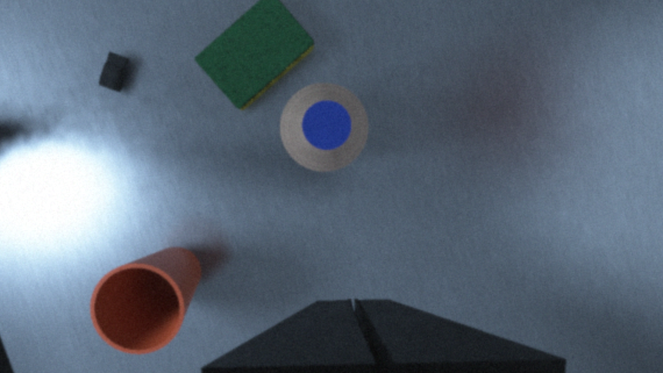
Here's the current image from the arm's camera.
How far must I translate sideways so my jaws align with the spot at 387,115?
Right by 5.9 cm.
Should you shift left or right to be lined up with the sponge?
Left.
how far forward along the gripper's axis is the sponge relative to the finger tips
30.3 cm.
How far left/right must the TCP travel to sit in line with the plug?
Left by 17.5 cm.
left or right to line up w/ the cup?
Left.
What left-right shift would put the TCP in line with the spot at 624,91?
Right by 27.4 cm.
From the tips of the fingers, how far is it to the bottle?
18.8 cm.
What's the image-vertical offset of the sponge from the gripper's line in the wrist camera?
Up by 10.4 cm.
